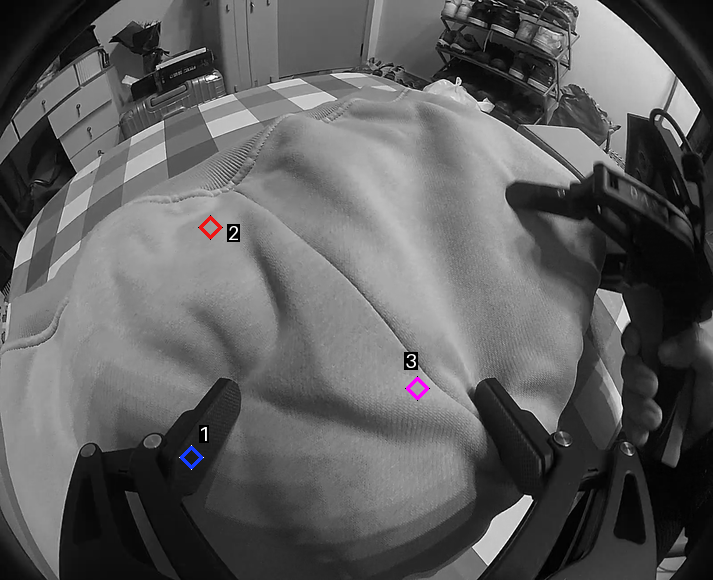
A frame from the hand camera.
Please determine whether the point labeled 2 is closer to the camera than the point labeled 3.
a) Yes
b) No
b)
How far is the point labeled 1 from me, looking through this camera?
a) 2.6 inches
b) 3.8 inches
a)
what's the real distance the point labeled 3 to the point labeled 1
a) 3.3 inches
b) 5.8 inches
a)
